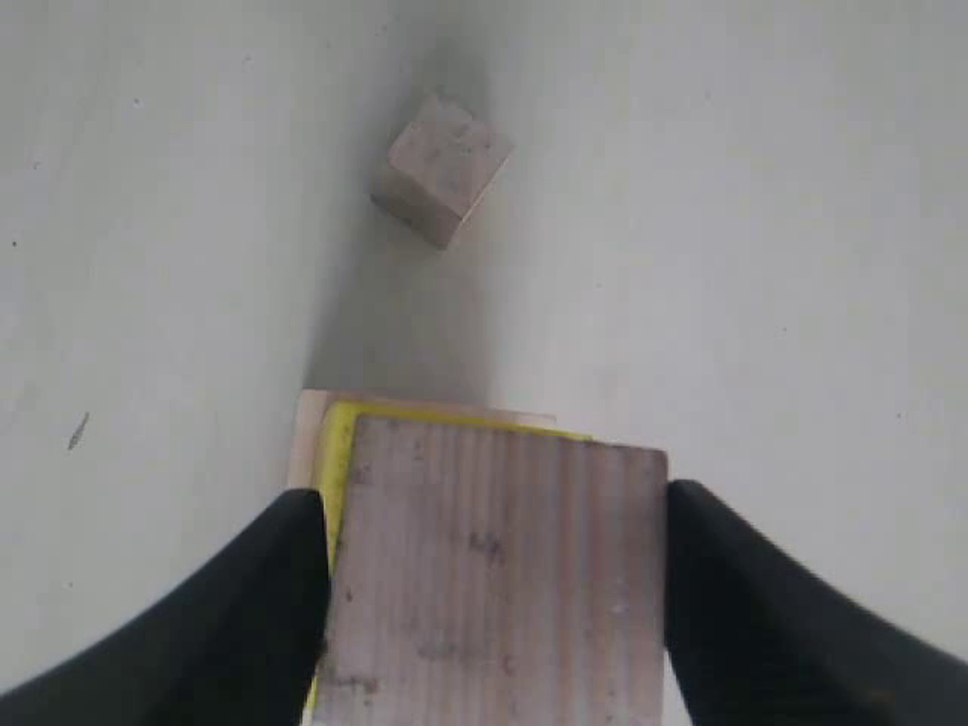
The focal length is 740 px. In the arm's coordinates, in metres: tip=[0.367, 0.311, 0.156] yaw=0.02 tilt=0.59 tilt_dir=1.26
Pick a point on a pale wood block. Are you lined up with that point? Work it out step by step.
Pale wood block: at (499, 583)
Where the gripper would land: (491, 545)
Gap right in the picture ~ -0.003 m
Gap up in the picture ~ -0.004 m
Picture right, in the arm's axes = (cos(yaw), sin(yaw)) = (cos(0.02), sin(0.02)) = (1.000, 0.020)
Picture up, in the arm's axes = (-sin(yaw), cos(yaw)) = (-0.020, 1.000)
Move = gap right * picture right + gap up * picture up = -0.003 * (1.000, 0.020) + (-0.004) * (-0.020, 1.000) = (-0.003, -0.004) m
Target = tip + move = (0.367, 0.311) + (-0.003, -0.004) = (0.364, 0.307) m
Length of the move = sqrt((-0.003)**2 + (-0.004)**2) = 0.005 m
Lined up (within 0.02 m)? 0.005 < 0.02, so yes
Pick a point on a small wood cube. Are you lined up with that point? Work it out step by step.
Small wood cube: at (434, 174)
Where the gripper would land: (491, 545)
Gap right in the picture ~ 0.014 m (measured parallel to the ground, though from here the point appears left of the landing spot)
Gap up in the picture ~ 0.127 m
Picture right, in the arm's axes = (cos(yaw), sin(yaw)) = (cos(0.02), sin(0.02)) = (1.000, 0.020)
Picture up, in the arm's axes = (-sin(yaw), cos(yaw)) = (-0.020, 1.000)
Move = gap right * picture right + gap up * picture up = 0.014 * (1.000, 0.020) + 0.127 * (-0.020, 1.000) = (0.011, 0.127) m
Target = tip + move = (0.367, 0.311) + (0.011, 0.127) = (0.378, 0.438) m
Length of the move = sqrt(0.011**2 + 0.127**2) = 0.127 m
Lined up (within 0.02 m)? 0.127 >= 0.02, so no
